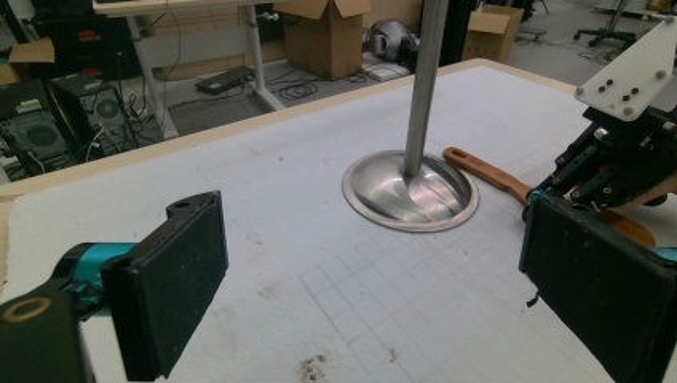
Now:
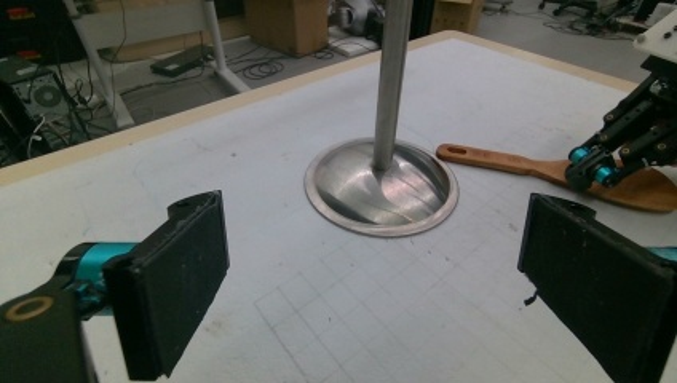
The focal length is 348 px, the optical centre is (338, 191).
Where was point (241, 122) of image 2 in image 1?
[288, 132]
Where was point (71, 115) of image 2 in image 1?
[125, 126]
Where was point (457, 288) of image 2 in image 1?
[473, 276]
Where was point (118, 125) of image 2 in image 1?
[164, 136]
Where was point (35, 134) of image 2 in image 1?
[94, 142]
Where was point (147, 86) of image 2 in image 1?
[191, 103]
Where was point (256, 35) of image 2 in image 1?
[293, 59]
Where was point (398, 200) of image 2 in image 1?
[423, 203]
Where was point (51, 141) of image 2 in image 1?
[106, 148]
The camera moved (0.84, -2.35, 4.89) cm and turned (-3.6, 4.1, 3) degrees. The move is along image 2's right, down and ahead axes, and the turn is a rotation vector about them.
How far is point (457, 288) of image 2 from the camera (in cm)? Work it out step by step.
In image 1: (473, 276)
Lens distortion: small
With the camera's turn undone = (473, 276) rotated by (3.6, -4.1, -3) degrees = (447, 245)
Parallax in y = 245 − 288 = -43 px
Pixels from centre = 245 − 191 = 54 px
Depth = (focal length × move down − pixels from centre × move ahead) / parallax = (348 × (-2.35) − 54 × 4.89) / (-43) = (-817.8 − 264.06) / (-43) = -1081.86 / (-43) = 25.2 cm
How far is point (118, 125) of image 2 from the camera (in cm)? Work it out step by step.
In image 1: (164, 136)
Lens distortion: small
With the camera's turn undone = (164, 136) rotated by (3.6, -4.1, -3) degrees = (126, 121)
Parallax in x = 126 − 118 = 8 px, too small to triangulate
Depth by eye ≈ 149.7 cm
